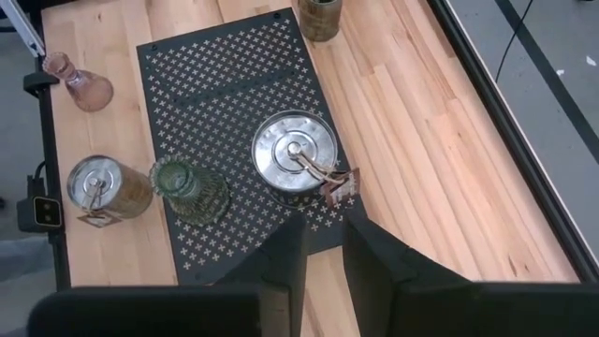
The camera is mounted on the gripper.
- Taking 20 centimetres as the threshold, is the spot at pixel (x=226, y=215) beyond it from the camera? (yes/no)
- yes
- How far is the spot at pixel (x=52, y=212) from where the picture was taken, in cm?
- 45.7 centimetres
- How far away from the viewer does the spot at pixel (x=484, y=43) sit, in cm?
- 161.4 centimetres
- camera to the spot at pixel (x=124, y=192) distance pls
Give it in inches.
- 16.3 inches
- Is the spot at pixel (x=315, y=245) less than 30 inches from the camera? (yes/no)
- yes
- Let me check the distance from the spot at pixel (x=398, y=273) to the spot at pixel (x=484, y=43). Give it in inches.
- 77.6 inches
